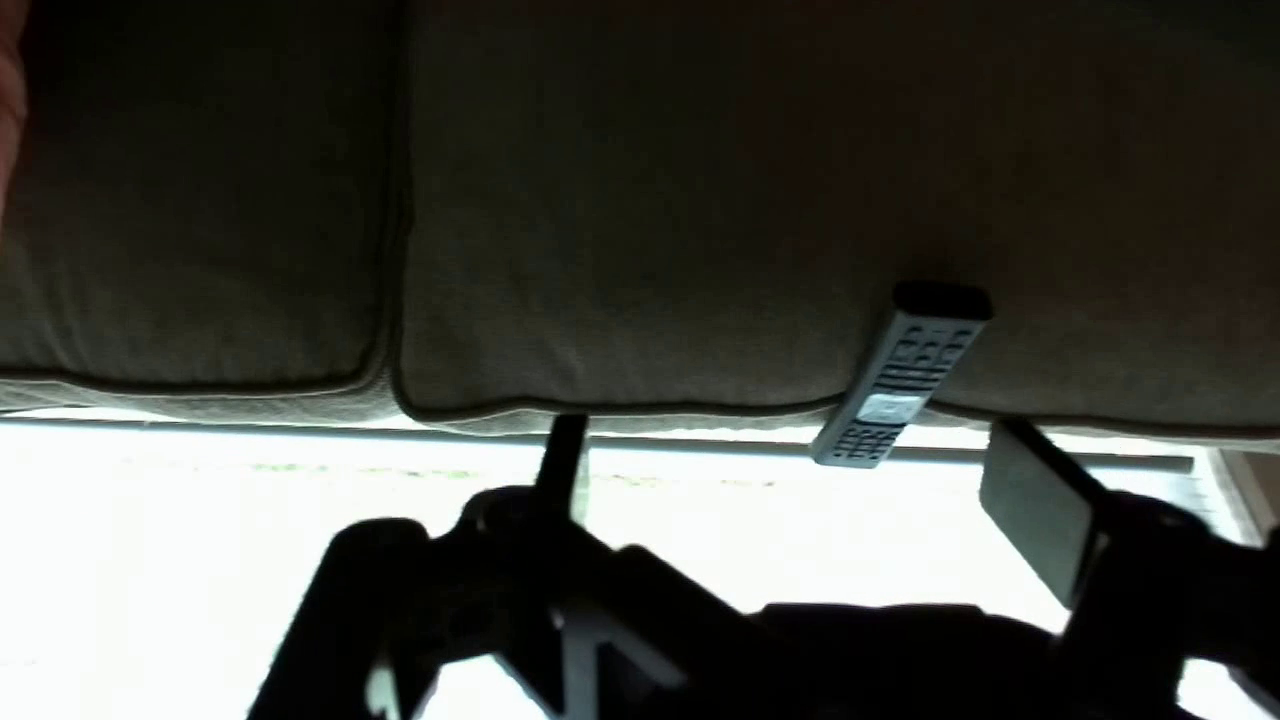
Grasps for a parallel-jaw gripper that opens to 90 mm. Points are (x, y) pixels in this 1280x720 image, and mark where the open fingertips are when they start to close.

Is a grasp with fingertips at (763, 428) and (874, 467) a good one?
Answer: No

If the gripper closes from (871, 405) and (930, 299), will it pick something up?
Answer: No

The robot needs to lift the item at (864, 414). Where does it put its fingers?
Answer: [[834, 333], [962, 378]]

